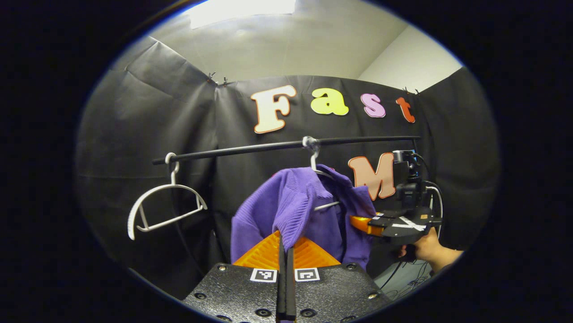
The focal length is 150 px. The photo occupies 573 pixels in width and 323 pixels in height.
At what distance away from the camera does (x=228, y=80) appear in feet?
2.720

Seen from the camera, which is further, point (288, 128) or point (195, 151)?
point (288, 128)

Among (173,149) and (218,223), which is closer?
(173,149)

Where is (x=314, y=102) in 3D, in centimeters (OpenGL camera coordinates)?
(15.7, 39.0, -74.1)

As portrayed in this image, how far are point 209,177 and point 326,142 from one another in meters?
0.548

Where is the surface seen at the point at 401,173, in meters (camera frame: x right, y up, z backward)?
(0.673, -0.067, -0.635)

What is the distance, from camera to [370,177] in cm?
64.0

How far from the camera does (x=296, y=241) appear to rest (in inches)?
4.23

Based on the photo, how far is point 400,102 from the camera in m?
0.768

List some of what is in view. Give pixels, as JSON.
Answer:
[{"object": "purple sweater", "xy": [309, 220]}]

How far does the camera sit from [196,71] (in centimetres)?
52.1

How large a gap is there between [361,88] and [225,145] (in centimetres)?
98.9

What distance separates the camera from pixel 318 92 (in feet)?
2.476

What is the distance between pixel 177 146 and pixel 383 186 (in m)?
0.990

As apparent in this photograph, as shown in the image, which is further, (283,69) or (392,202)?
(283,69)

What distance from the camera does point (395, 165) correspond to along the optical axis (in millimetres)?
649

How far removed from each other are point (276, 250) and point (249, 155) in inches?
24.91

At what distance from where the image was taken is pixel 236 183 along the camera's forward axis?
0.650 meters
